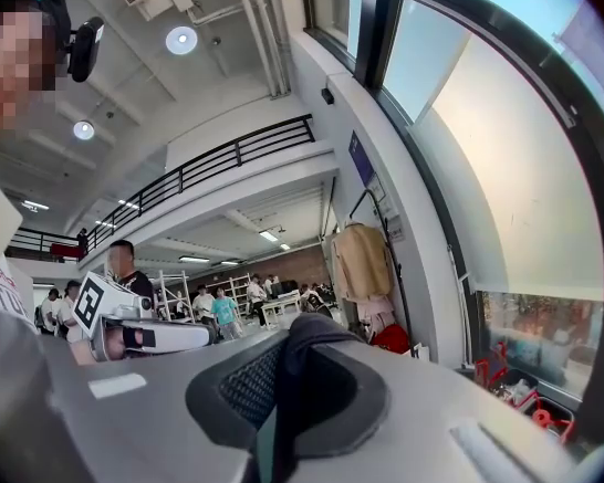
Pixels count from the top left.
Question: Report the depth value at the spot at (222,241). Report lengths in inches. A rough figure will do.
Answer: 189 inches

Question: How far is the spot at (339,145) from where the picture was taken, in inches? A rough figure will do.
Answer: 76 inches

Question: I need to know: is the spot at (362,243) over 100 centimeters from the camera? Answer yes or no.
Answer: Yes

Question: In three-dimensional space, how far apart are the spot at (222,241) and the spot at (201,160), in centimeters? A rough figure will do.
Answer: 257 centimeters

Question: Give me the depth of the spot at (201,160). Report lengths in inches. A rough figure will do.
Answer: 113 inches

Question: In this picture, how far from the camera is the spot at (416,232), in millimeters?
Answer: 1014 millimeters

